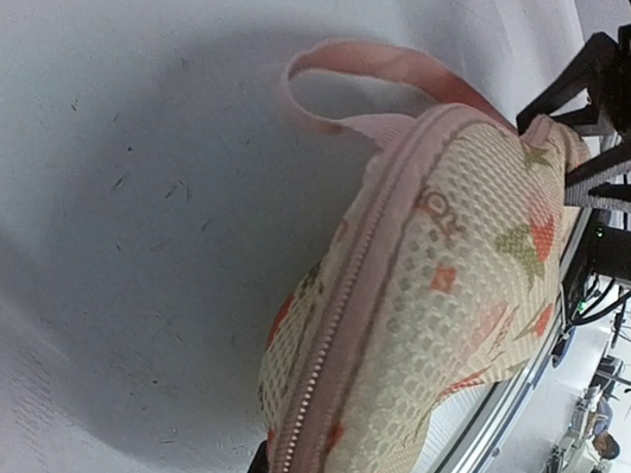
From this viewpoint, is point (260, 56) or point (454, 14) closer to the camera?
point (260, 56)

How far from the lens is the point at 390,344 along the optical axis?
6.5 cm

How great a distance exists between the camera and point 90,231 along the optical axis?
0.116m

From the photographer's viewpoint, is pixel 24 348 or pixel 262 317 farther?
pixel 262 317

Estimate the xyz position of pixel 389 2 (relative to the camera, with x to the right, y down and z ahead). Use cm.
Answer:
(3.7, -11.5, 17.6)

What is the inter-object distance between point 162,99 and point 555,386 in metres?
0.624

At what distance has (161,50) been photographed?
118 mm

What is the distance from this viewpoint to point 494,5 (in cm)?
23.9

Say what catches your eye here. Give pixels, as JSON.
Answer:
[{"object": "bag", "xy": [448, 267]}]

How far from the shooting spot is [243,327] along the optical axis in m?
0.159

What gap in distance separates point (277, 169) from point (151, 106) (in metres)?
0.055

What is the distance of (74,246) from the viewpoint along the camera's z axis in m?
0.113

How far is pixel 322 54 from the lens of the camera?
158 mm

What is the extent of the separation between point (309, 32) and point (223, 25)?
0.039 metres

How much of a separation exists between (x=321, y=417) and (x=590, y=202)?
0.606ft

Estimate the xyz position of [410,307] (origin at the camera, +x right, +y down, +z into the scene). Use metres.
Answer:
(0.016, 0.012, 0.067)

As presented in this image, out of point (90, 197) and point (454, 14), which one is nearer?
point (90, 197)

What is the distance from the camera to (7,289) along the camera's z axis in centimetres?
10.0
